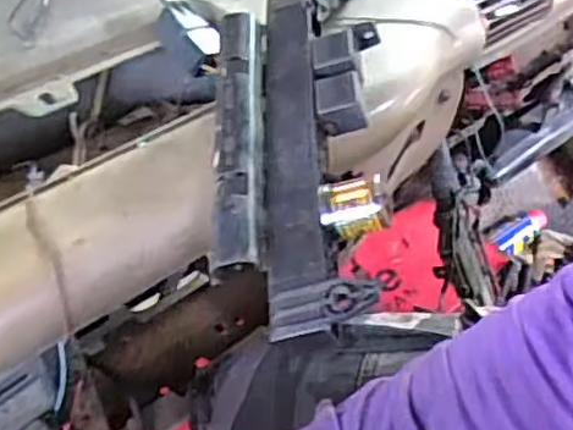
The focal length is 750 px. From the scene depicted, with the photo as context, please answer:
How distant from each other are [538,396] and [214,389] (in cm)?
28.7

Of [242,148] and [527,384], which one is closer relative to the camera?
[527,384]

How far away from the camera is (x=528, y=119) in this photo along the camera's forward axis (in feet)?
3.301

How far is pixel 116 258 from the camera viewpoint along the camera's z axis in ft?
1.440

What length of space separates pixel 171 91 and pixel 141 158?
0.155m

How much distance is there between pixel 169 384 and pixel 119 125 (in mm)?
226

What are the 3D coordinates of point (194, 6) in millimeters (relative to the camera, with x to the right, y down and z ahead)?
(-70, -163, 597)

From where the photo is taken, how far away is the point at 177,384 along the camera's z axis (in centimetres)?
67.4

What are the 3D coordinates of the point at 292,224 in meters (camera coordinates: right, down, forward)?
(0.005, 0.005, 0.430)

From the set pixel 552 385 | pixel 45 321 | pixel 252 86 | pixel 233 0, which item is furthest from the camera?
pixel 233 0

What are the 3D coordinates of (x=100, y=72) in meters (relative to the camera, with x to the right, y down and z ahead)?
(-0.134, -0.107, 0.582)

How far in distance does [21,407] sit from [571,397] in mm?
328

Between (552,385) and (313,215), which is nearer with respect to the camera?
(552,385)

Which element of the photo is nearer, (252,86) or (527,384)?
(527,384)

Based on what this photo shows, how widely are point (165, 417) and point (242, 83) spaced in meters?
0.283

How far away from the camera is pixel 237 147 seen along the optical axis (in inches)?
17.24

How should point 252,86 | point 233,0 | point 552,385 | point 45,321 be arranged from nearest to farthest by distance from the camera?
point 552,385 < point 45,321 < point 252,86 < point 233,0

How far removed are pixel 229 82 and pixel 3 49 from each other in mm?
188

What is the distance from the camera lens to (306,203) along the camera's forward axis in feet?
1.429

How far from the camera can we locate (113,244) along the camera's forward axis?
437 millimetres

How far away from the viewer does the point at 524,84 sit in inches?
33.28

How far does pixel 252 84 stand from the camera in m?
0.469

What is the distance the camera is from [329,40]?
1.589 ft
